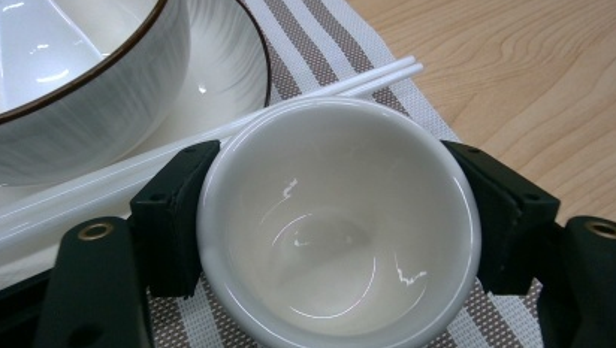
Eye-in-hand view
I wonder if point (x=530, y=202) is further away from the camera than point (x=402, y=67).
no

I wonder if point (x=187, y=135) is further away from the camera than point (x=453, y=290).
yes

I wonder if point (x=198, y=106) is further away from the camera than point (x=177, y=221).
yes

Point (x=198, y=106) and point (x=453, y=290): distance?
14.0 cm or so.

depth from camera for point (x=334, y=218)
Point (x=334, y=218) sits about 10.6 cm away.

